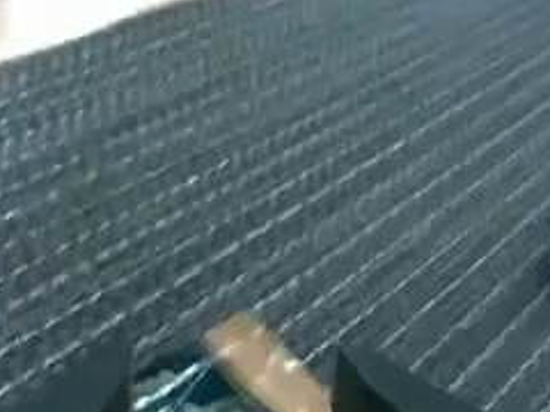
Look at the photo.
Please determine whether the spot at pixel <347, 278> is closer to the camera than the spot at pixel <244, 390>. no
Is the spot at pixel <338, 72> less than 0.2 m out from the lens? no
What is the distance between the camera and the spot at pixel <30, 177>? That's 0.176 m.
